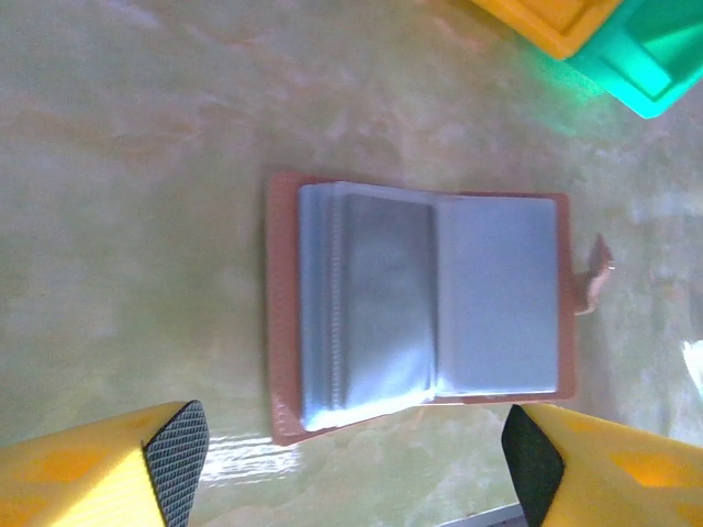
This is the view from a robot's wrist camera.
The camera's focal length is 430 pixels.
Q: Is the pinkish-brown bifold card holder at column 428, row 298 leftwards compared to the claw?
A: No.
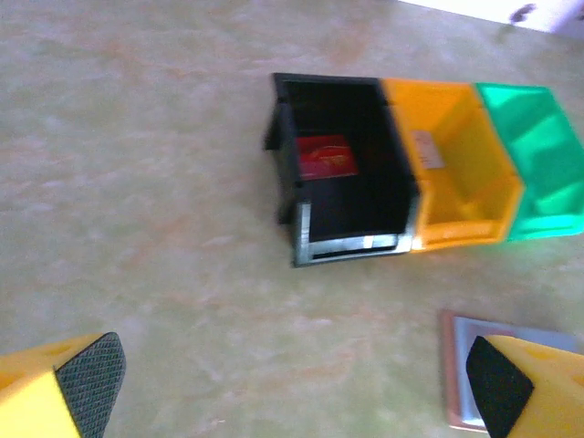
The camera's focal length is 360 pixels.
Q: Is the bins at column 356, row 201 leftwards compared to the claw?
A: No.
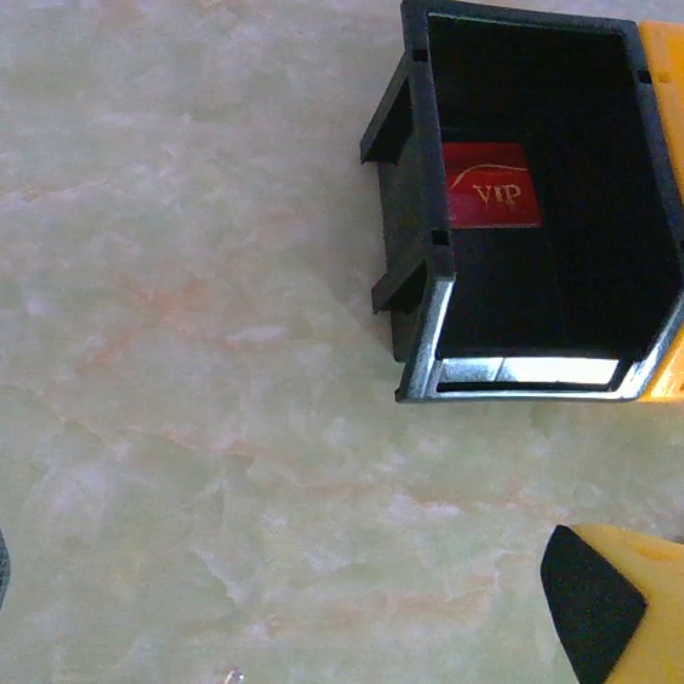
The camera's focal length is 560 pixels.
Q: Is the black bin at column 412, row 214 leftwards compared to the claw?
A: No.
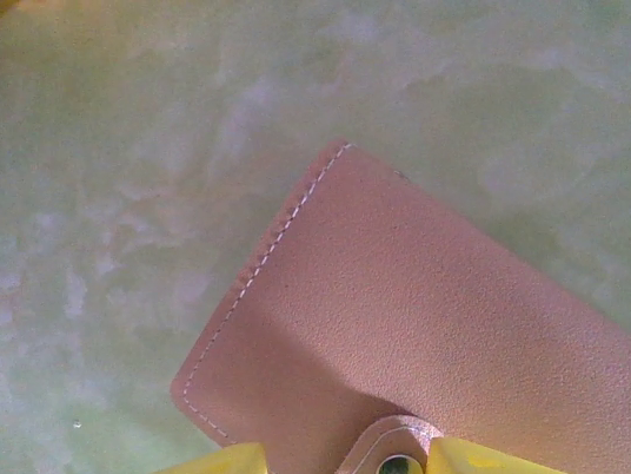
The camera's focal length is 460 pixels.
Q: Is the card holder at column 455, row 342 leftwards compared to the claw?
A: No.
